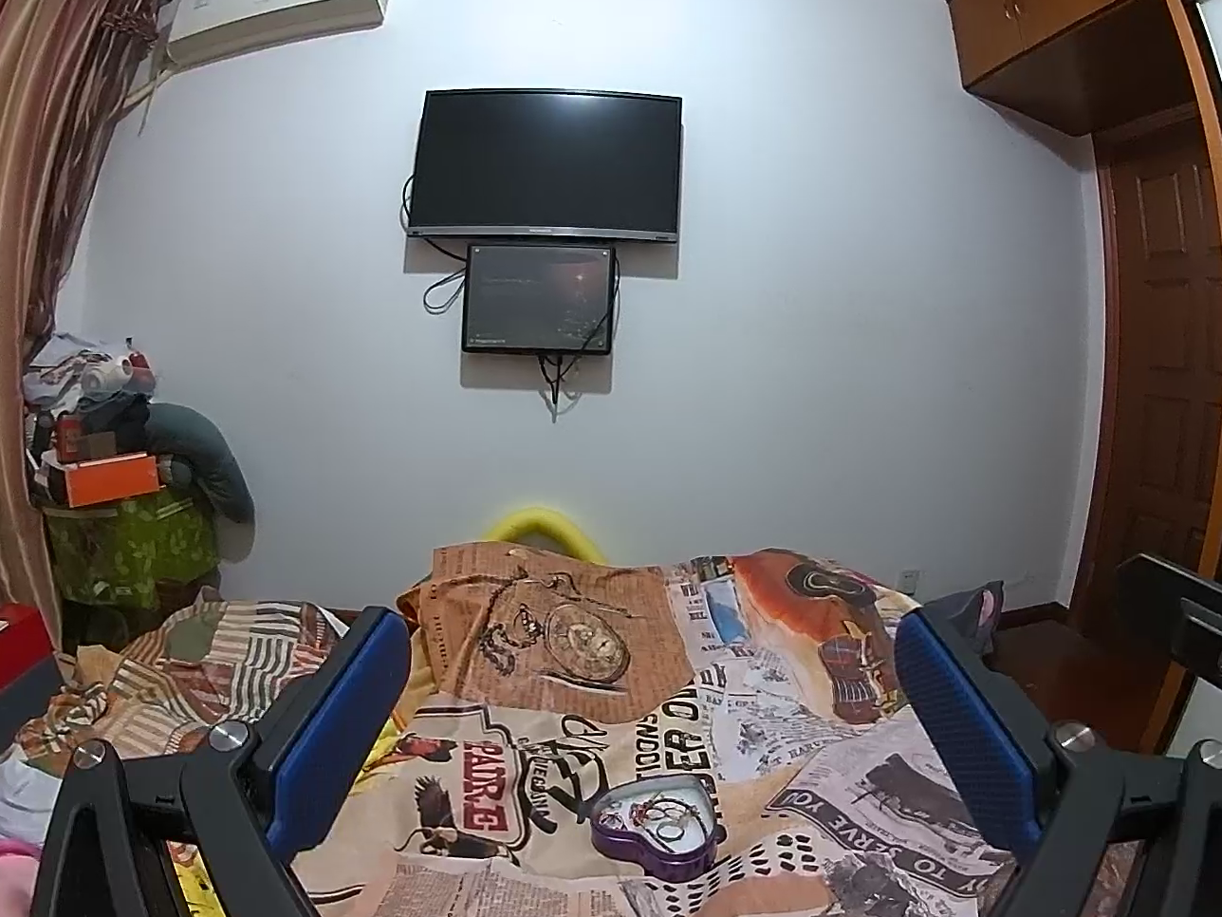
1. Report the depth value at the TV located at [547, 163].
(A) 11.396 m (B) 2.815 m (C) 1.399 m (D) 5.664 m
(C) 1.399 m
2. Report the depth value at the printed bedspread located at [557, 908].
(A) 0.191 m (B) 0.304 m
(B) 0.304 m
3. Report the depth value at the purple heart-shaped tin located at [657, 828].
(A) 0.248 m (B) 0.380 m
(B) 0.380 m
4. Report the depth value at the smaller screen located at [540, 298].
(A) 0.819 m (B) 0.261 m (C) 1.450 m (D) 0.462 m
(C) 1.450 m
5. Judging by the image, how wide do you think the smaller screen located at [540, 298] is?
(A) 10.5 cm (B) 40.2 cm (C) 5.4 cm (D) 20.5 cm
(B) 40.2 cm
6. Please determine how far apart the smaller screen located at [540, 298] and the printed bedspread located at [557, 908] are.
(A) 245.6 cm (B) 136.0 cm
(B) 136.0 cm
